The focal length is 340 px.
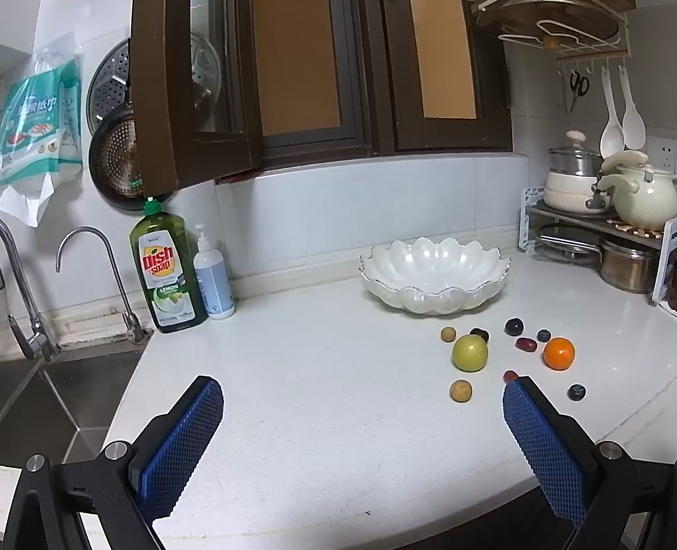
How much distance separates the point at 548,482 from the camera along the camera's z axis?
0.220 ft

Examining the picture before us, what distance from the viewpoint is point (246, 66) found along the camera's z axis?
0.572 metres

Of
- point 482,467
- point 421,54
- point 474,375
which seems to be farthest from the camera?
point 421,54

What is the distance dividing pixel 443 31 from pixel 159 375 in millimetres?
997

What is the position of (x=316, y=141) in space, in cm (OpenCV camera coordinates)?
(-5.9, -33.1, 79.8)

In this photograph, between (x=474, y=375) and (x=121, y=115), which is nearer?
(x=474, y=375)

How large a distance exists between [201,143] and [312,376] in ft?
1.190

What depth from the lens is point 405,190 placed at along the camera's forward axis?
735mm

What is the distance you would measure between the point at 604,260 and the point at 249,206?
0.770 meters

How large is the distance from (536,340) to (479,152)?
0.545 meters

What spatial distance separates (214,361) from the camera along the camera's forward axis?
501 millimetres

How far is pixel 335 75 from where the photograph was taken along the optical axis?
2.476 feet

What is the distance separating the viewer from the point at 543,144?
0.759 metres

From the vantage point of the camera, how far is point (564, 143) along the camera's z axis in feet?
2.512

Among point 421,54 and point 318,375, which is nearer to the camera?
point 318,375

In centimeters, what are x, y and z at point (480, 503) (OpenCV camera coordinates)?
(12.3, 20.4, 23.3)

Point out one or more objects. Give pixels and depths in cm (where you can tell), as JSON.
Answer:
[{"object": "green soap bottle", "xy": [168, 271], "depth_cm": 57.0}, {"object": "steel sink", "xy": [19, 403]}, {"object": "table", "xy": [312, 375], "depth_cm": 44.7}]

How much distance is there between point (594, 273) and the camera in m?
0.623
